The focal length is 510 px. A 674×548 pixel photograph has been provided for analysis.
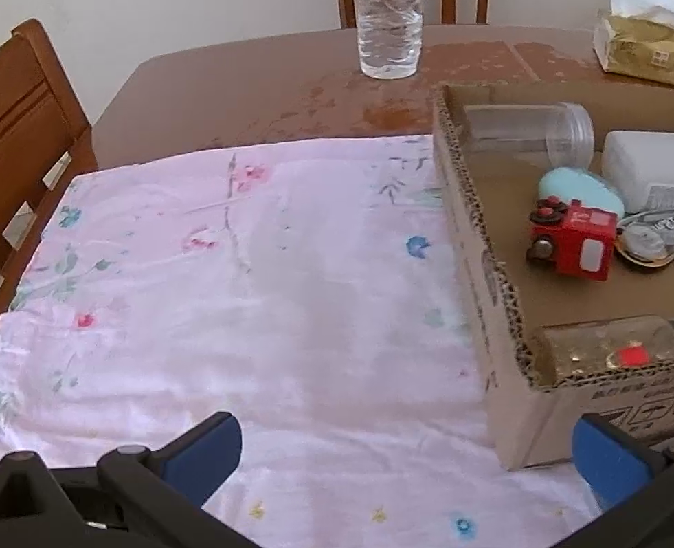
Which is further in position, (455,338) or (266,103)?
(266,103)

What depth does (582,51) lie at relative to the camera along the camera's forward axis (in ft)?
1.801

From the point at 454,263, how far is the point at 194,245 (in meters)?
0.173

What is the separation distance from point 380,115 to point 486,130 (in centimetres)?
15.8

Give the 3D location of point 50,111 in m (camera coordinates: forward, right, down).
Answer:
(0.481, -0.321, -0.179)

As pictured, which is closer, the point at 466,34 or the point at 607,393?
the point at 607,393

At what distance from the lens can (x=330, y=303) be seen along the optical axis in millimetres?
294

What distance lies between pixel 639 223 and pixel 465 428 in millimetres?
172

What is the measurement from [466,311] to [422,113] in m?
0.243

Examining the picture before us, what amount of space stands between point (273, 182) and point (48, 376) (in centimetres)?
21.2

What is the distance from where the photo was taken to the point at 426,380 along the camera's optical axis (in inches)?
9.96

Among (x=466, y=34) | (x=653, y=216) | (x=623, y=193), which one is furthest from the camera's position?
(x=466, y=34)

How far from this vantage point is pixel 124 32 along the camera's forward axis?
47.01 inches

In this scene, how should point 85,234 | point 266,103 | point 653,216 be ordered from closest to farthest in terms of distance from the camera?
point 653,216, point 85,234, point 266,103

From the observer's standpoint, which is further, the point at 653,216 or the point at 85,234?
the point at 85,234

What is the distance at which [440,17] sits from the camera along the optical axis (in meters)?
1.154

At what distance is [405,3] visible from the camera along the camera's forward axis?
0.447m

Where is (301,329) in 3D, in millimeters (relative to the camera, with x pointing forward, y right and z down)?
(282, -20, 31)

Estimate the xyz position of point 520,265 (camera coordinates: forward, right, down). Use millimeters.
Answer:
(280, 104, -6)

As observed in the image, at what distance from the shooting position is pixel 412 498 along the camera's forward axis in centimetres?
21.1

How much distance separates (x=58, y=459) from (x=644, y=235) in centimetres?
36.1

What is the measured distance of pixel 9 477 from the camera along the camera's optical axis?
0.078 metres

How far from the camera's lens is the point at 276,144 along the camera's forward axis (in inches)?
16.35
